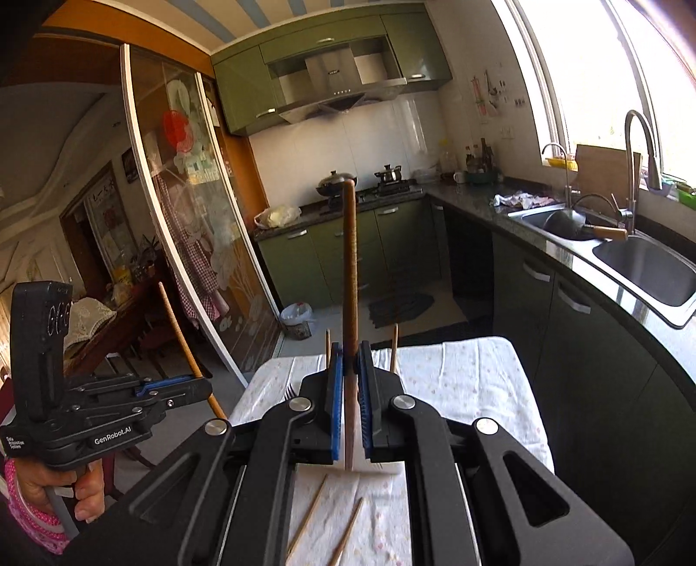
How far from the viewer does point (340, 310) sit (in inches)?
83.17

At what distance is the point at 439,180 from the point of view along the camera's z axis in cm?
201.4

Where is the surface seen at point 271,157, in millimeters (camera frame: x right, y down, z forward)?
(-645, -1127, 2072)

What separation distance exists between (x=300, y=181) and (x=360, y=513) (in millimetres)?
2288

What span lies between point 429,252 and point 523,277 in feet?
3.809

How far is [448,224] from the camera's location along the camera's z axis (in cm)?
143.6

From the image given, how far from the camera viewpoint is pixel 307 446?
0.067 meters

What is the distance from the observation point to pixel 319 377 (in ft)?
0.322

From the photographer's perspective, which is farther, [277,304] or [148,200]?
[277,304]

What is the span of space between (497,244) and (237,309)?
1.361 metres

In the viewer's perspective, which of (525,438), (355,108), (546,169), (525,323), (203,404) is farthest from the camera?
(355,108)

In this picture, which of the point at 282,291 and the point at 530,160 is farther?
the point at 282,291

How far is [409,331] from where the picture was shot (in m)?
1.691

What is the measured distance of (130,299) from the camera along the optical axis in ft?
5.272

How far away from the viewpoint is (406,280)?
1991 millimetres

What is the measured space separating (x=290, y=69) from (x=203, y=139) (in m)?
1.007

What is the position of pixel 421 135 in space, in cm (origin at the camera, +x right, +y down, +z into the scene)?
(64.5, -130.6, 197.4)
